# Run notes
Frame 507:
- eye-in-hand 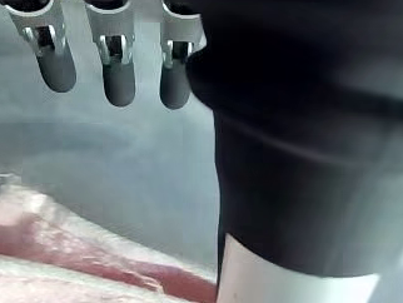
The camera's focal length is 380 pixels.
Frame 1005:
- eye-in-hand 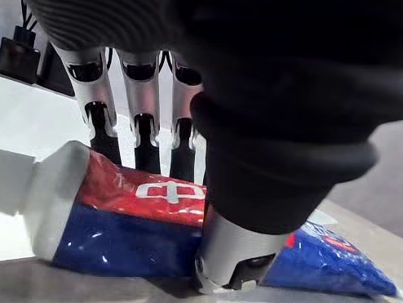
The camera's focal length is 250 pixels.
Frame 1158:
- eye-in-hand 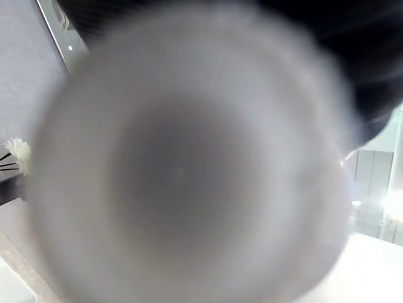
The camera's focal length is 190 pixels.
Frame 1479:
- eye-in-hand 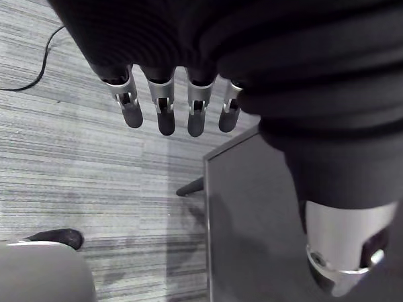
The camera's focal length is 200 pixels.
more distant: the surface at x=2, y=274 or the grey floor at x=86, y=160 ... grey floor at x=86, y=160
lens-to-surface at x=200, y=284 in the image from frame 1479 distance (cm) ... 67
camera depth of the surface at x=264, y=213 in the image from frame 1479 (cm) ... 30
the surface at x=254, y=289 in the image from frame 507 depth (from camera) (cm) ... 7
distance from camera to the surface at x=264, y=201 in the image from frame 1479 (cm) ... 30
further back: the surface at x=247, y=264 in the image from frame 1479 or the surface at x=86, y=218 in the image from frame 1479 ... surface at x=86, y=218 in the image from frame 1479
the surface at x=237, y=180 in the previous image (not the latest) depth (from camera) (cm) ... 9
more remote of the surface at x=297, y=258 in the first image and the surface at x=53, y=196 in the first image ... surface at x=53, y=196 in the first image
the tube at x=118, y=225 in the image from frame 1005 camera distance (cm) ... 10
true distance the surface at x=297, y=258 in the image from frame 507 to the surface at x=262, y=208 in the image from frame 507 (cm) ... 1
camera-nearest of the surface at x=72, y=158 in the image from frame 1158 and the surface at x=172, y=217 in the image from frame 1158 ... surface at x=72, y=158 in the image from frame 1158
